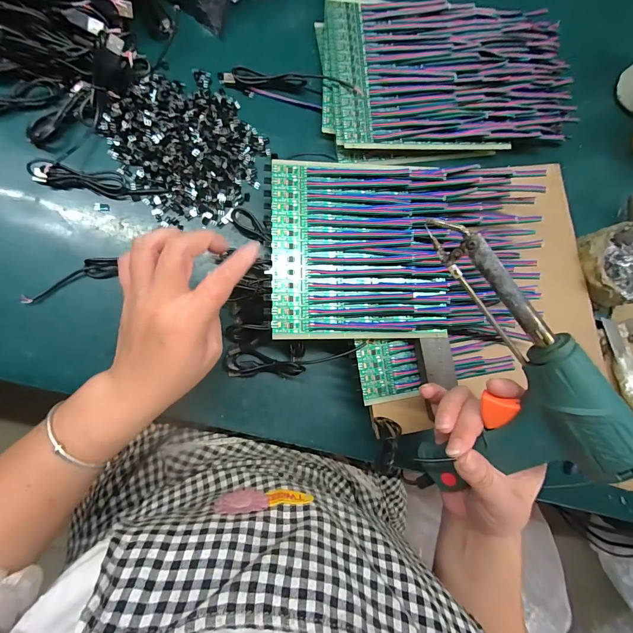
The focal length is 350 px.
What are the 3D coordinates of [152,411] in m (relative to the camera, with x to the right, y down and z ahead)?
(-0.128, 0.074, 0.271)

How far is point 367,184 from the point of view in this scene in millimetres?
332

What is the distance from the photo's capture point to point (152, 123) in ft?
1.165

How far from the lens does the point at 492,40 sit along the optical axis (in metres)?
0.392

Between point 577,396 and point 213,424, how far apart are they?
297 mm

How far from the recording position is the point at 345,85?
1.217 feet

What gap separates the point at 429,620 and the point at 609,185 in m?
0.517

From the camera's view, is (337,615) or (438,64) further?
(438,64)

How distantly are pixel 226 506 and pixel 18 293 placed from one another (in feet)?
0.903

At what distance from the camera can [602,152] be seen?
0.450m

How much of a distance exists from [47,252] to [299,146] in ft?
0.905

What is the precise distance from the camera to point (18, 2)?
1.020 ft

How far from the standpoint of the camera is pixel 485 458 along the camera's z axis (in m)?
0.254

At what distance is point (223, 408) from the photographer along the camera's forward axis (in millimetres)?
343

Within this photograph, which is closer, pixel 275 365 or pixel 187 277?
pixel 187 277

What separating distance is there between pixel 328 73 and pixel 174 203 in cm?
22.0

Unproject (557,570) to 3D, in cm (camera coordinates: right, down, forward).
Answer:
(41.7, 44.0, 60.0)

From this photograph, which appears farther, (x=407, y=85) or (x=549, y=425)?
(x=407, y=85)

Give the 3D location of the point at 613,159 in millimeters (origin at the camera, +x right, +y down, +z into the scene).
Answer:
(383, -202, 447)

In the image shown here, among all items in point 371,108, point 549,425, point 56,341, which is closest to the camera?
point 549,425

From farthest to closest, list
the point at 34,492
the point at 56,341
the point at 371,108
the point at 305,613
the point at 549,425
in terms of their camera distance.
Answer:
the point at 371,108
the point at 56,341
the point at 34,492
the point at 549,425
the point at 305,613

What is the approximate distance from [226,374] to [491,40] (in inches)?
18.57

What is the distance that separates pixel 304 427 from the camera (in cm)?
35.3
